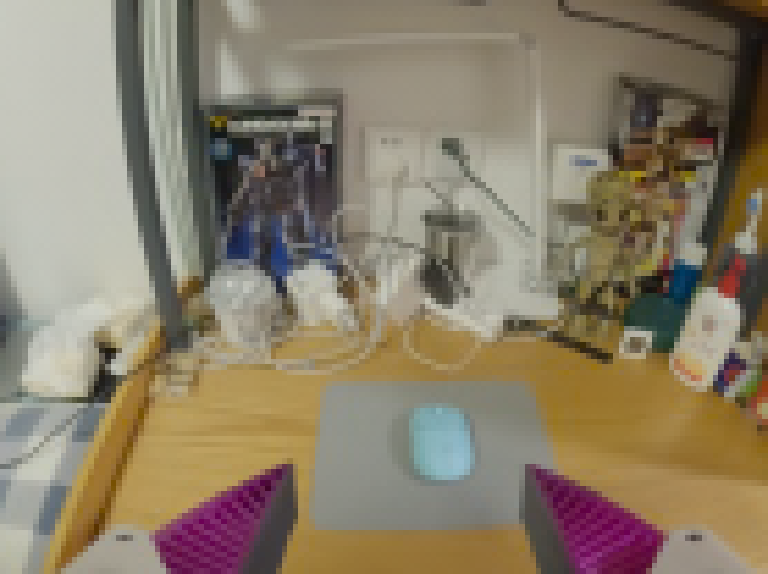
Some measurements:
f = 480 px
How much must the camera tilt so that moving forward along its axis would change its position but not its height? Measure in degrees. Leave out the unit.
34
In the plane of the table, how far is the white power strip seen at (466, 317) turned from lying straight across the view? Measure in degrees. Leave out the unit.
38
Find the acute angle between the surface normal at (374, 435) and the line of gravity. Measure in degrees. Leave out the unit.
1
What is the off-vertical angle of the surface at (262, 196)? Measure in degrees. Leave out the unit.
1
